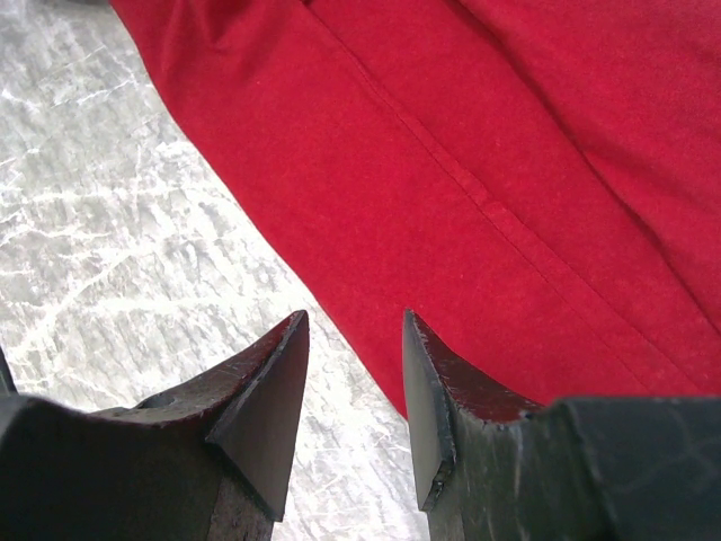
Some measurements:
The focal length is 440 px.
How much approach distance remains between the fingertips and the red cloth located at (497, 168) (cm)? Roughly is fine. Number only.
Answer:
12
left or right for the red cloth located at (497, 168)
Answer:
right
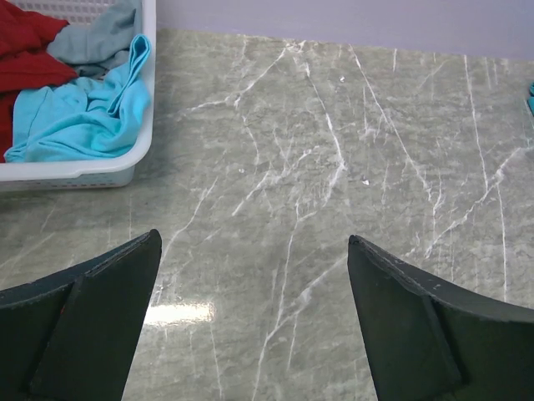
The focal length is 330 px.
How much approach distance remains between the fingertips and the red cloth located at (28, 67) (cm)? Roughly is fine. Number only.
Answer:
25
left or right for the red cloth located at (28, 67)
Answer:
left
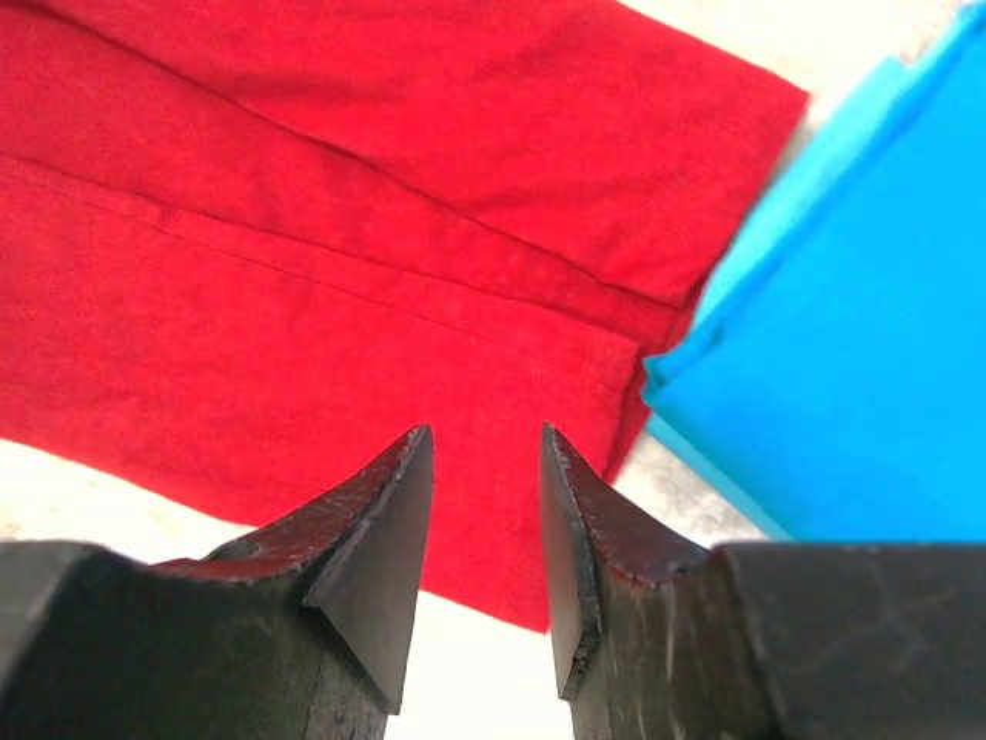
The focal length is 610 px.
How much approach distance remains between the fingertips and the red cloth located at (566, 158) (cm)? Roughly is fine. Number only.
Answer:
14
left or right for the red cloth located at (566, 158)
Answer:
right
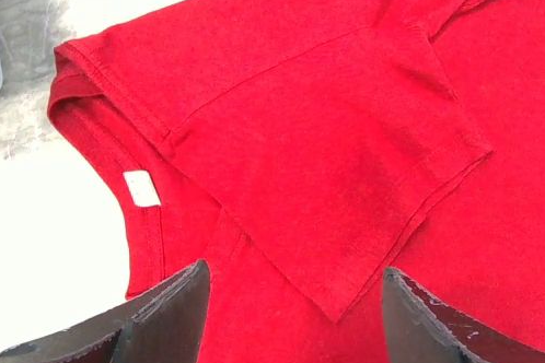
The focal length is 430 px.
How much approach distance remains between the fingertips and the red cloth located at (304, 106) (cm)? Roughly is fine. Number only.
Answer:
19
